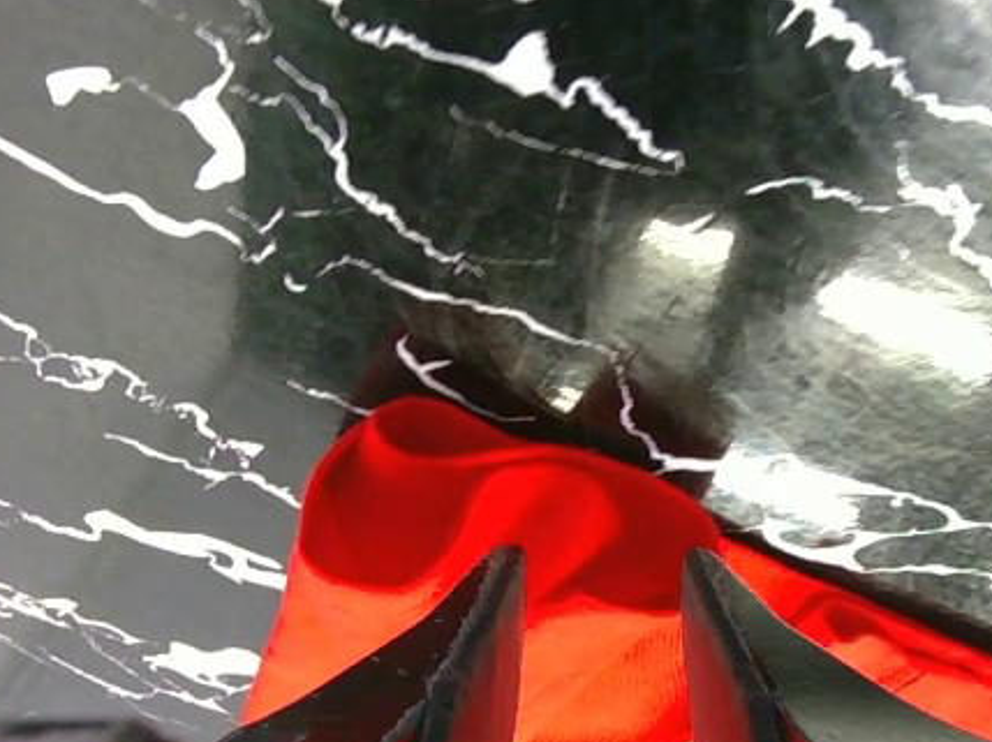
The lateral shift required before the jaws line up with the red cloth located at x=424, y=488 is 30 mm to the left.
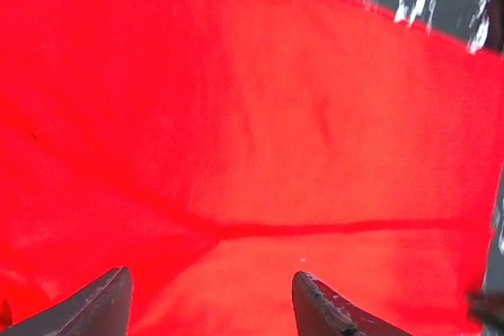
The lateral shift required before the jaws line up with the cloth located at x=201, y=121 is 13 mm to the left.
